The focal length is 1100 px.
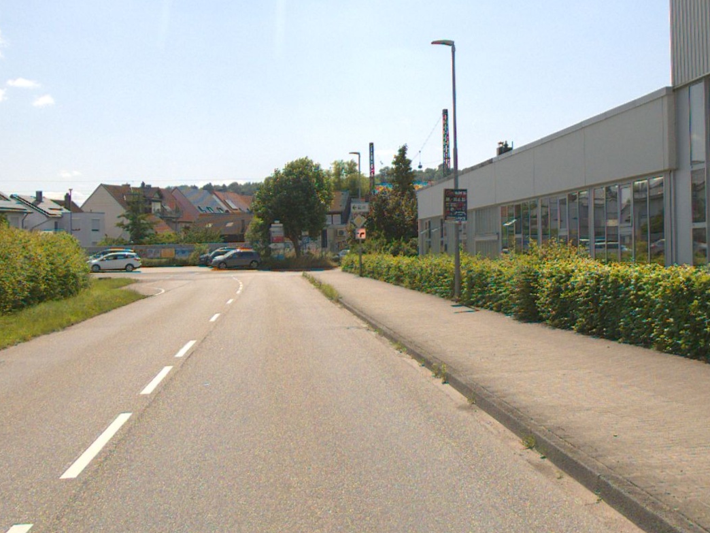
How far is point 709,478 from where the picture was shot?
661 cm

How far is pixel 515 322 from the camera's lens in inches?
805

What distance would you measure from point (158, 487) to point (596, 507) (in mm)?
2831

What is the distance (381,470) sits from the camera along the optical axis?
25.3 feet

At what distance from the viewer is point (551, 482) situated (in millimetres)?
7281

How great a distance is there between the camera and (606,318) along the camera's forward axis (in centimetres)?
1661

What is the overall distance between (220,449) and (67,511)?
7.09ft

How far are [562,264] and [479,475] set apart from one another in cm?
1157

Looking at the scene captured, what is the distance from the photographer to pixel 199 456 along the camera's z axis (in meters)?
8.41

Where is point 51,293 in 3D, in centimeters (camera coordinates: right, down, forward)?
(-997, 82, 3611)

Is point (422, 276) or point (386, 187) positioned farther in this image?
point (386, 187)

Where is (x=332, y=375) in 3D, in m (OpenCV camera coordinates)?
(-0.28, 1.30, 13.73)

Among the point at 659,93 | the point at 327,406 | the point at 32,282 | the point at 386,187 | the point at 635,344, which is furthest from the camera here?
the point at 386,187

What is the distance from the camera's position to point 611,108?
24.7 meters

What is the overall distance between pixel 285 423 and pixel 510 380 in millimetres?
3110

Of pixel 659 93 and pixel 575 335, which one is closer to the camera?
pixel 575 335

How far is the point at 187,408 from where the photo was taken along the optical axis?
1096cm

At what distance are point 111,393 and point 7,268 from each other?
16.8 m

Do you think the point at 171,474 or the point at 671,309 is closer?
the point at 171,474

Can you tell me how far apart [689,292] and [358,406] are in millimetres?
4757

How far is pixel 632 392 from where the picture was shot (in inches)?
410

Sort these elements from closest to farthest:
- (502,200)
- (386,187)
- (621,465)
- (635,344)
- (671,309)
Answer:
1. (621,465)
2. (671,309)
3. (635,344)
4. (502,200)
5. (386,187)

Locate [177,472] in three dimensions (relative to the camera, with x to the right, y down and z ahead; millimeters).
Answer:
(-1248, 1377, 7740)
